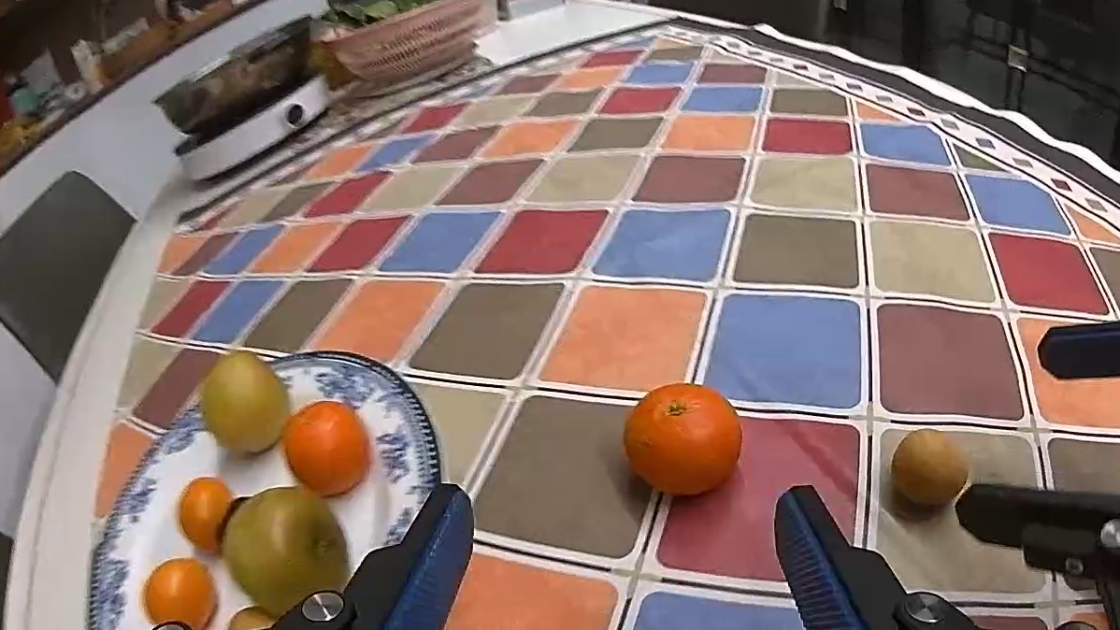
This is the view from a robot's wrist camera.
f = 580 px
<question>Does the orange at (684, 436) fit in 3 cm of space side to side?</question>
<answer>no</answer>
<question>The pink basket is how far from the camera? (in cm)</question>
<answer>approximately 62.6 cm</answer>
<question>Now determine: the blue-and-white plate or the brown fruit at (928, 465), which is farther from the camera?</question>
<answer>the blue-and-white plate</answer>
<question>Work out how far the orange at (684, 436) is from the camera's viewpoint. (in cm)</question>
<answer>approximately 18.6 cm</answer>
